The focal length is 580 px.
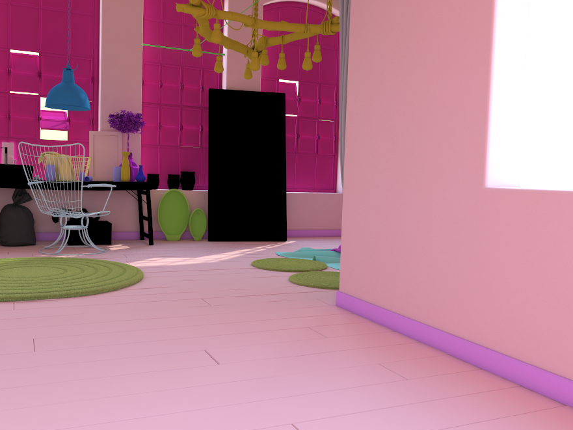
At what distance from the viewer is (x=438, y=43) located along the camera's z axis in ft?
10.8

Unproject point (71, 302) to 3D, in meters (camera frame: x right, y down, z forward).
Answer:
(-1.54, 0.63, 4.10)

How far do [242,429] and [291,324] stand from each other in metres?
1.57

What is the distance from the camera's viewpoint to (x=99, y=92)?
7861mm

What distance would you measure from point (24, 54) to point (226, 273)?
4.43m

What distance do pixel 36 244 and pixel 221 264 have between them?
2.70 m

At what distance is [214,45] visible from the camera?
8586mm

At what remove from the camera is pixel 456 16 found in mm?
3159

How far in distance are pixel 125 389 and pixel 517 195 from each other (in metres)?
2.02

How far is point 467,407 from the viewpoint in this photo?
245cm

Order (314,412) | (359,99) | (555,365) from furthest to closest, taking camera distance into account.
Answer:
(359,99)
(555,365)
(314,412)

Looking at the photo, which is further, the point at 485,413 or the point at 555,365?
the point at 555,365

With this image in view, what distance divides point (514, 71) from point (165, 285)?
3156 mm

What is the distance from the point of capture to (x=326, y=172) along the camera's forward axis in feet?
31.3

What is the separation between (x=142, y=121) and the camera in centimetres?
761

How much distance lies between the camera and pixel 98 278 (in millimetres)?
4834

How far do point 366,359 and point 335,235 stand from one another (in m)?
6.40

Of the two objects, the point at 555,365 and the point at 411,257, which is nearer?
the point at 555,365

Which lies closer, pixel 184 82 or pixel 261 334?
pixel 261 334

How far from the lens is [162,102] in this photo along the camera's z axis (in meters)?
8.32

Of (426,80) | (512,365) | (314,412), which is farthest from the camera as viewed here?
(426,80)

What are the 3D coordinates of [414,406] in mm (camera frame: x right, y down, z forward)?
(538, 806, 2433)

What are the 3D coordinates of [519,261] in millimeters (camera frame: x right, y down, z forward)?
(1111, 223, 2763)
